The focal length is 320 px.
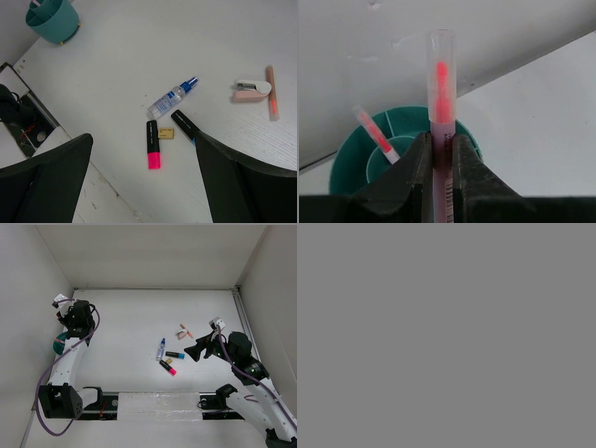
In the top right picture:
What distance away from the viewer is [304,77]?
0.330 metres

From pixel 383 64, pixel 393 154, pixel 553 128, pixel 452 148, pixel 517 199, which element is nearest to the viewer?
pixel 517 199

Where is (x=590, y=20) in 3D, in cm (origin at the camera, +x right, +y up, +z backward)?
(23.4, 14.8, -50.9)

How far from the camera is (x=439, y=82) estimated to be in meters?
0.135

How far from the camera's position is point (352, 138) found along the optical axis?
32.7 cm

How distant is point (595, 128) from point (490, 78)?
164 millimetres

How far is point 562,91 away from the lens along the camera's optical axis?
17.14 inches

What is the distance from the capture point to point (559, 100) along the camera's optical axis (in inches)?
16.92

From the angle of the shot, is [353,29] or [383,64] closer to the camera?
[353,29]

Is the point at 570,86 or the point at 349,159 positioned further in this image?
the point at 570,86

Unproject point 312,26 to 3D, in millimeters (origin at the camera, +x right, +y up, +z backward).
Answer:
(-121, 76, -288)

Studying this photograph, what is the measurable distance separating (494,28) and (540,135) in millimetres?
152

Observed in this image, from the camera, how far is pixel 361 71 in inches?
14.22

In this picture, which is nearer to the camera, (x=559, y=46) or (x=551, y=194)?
(x=551, y=194)

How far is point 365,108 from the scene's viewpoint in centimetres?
41.7

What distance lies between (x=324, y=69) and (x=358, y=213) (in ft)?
1.051

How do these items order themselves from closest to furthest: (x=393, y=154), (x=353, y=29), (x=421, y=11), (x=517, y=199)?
(x=517, y=199) < (x=393, y=154) < (x=353, y=29) < (x=421, y=11)

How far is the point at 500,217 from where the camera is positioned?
0.033 m

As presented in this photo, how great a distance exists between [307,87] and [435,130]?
0.251 meters

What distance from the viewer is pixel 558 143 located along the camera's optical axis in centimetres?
40.4

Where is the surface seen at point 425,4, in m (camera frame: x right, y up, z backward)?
(-0.022, 0.111, -0.329)

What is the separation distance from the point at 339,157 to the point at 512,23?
0.274 meters
